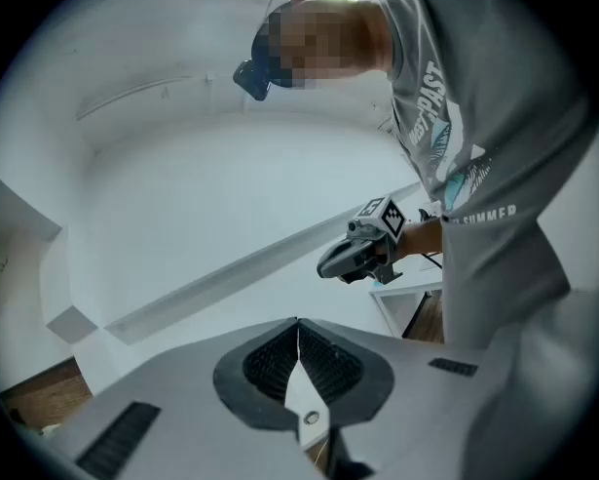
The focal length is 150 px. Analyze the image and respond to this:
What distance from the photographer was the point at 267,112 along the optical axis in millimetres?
1238

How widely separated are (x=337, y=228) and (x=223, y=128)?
1.34 m

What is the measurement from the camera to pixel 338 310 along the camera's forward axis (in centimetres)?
105.9

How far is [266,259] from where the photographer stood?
3.279 ft

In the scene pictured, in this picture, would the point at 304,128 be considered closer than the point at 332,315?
No

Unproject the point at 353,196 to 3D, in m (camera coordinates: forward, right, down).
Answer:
(1.247, 0.478, -0.389)

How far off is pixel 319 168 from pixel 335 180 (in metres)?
0.17

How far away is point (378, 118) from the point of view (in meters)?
1.83

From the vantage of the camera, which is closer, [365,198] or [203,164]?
[203,164]

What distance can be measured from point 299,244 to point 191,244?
0.72 metres

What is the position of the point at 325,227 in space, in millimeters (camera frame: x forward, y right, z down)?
(1250, 226, -105)

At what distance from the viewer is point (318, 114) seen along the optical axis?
1509 millimetres

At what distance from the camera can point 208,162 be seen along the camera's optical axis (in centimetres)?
87.2

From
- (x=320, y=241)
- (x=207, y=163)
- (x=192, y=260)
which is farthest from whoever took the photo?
(x=320, y=241)

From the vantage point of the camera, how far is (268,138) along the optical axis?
112.0 cm

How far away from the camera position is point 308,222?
1003mm

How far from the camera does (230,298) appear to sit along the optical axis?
33.18 inches

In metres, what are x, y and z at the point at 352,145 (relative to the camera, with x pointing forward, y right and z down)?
(1.531, 0.625, -1.122)

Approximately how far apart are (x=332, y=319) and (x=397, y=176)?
6.521ft

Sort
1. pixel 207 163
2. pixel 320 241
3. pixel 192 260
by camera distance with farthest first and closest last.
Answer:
1. pixel 320 241
2. pixel 207 163
3. pixel 192 260

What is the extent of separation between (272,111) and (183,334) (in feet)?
6.81

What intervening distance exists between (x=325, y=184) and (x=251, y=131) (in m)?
0.81
